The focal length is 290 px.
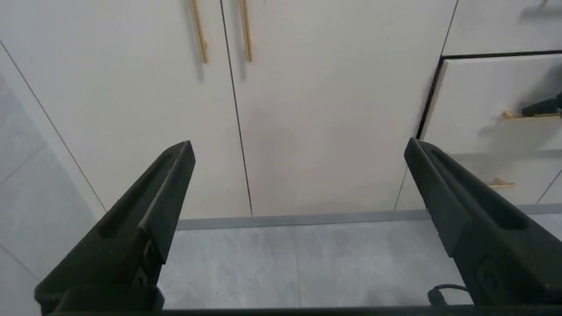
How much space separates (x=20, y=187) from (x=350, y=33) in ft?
2.422

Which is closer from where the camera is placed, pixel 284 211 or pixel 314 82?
pixel 314 82

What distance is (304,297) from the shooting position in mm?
758

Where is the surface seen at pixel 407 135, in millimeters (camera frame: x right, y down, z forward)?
(302, -62, 670)

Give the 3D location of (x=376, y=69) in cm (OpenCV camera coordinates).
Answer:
(19.6, -18.5, 57.2)

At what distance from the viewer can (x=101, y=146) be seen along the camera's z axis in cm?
66.7

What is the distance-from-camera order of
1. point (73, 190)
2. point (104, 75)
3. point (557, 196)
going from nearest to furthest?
point (104, 75) < point (73, 190) < point (557, 196)

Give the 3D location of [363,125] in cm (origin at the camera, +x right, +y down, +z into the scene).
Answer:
(19.2, -8.4, 65.0)

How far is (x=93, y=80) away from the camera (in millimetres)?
569

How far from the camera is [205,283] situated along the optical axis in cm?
79.9

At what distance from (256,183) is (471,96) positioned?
0.534 metres

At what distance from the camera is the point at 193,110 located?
2.020 feet

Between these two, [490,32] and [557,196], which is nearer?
[490,32]

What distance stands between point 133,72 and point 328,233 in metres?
0.691

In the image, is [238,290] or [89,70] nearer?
[89,70]

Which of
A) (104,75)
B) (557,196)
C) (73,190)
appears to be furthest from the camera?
(557,196)

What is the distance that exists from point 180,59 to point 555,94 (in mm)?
802

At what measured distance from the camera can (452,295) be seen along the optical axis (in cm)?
74.5

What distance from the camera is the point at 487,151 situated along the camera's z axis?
0.709 metres

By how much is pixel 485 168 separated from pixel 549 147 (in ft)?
0.502

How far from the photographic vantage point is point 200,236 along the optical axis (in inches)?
36.12

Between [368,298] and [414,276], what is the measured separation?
153 mm

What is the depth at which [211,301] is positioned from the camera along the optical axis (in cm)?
76.1
